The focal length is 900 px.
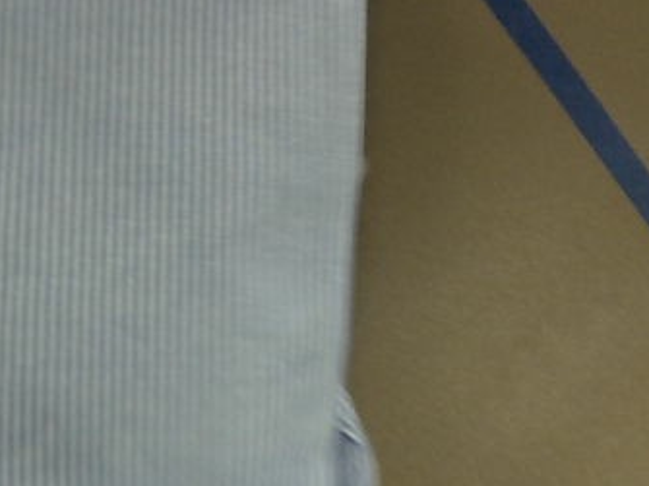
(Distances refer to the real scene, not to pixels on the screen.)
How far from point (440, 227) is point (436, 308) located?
0.02 meters

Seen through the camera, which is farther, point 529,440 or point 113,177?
point 529,440

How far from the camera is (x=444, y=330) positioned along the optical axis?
26.3cm

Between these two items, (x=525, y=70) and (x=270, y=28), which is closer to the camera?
(x=270, y=28)

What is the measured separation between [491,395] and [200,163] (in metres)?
0.11

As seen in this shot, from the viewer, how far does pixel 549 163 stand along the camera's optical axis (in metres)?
0.27

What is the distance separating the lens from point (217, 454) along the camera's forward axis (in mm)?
233

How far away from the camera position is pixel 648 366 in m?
0.28

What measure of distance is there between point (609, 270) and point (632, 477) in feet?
0.21

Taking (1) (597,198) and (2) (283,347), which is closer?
(2) (283,347)

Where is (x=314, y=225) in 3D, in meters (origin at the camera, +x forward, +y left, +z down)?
(0.247, 0.003, -0.005)

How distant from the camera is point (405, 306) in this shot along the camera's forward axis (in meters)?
0.26

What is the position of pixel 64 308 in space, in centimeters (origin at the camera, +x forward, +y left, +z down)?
(22.3, 6.6, 1.7)

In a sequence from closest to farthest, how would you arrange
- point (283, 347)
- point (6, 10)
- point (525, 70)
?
point (6, 10), point (283, 347), point (525, 70)

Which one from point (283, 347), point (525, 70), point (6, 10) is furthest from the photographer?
point (525, 70)

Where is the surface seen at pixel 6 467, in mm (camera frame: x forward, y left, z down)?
(219, 79, 56)

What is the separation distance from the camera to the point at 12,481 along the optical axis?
0.22 meters

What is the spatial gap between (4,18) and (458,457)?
0.576 ft

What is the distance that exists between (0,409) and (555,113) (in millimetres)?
174

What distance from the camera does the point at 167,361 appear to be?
0.23m

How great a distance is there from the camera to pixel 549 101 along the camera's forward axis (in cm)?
26.5

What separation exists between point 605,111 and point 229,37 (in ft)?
0.37

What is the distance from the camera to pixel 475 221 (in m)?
0.26
